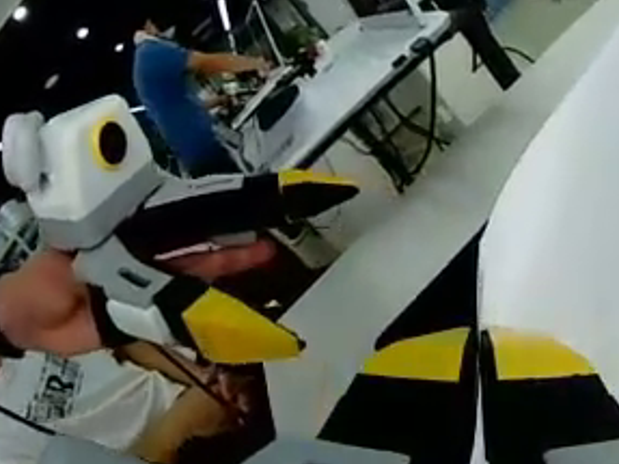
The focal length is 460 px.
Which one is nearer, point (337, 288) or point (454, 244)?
point (454, 244)

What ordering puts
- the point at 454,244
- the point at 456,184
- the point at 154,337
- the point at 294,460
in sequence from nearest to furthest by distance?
the point at 294,460 < the point at 154,337 < the point at 454,244 < the point at 456,184

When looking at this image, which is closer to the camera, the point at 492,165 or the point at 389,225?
the point at 492,165

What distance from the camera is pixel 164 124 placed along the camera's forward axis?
1.95 meters

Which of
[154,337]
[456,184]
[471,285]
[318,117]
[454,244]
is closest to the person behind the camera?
[154,337]

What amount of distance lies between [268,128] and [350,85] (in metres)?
0.23

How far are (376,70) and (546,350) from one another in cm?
37.5

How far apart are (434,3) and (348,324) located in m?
0.41

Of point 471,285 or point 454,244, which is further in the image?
point 454,244

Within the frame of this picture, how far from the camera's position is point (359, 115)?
16.09 inches

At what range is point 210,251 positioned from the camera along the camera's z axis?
285 millimetres

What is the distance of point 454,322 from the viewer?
29.5 centimetres

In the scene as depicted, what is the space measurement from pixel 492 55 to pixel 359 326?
39.9 cm

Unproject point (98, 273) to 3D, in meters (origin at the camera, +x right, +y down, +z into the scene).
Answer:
(-0.109, 0.025, 0.214)

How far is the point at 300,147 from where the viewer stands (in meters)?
0.43

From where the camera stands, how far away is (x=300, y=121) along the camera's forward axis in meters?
0.52

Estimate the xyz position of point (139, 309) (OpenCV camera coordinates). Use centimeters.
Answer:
(-7.8, 3.7, 19.4)

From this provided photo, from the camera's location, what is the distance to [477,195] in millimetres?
378

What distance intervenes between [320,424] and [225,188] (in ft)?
0.62

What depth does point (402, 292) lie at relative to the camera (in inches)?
14.45

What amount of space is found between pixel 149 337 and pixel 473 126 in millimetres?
416

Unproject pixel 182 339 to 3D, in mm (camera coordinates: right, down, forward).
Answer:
(-59, 49, 197)

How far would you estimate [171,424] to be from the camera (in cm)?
66.6
